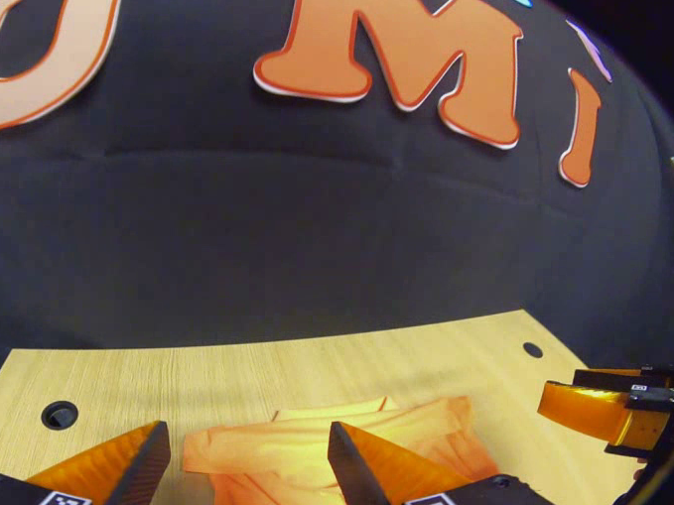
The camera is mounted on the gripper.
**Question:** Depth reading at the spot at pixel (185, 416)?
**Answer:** 28.9 cm.

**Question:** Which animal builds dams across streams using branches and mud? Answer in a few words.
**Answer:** The beaver

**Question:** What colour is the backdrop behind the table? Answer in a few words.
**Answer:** Black

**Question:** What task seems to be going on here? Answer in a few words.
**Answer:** Folding or handling a garment

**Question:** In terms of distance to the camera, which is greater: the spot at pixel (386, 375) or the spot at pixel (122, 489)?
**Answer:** The spot at pixel (386, 375).

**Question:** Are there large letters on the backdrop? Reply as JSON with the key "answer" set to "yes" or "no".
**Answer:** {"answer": "yes"}

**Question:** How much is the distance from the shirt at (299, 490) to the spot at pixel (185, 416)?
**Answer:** 16.8 cm.

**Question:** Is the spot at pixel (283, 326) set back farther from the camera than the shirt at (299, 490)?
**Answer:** Yes.

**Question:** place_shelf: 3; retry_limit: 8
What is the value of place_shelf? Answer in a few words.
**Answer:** 3

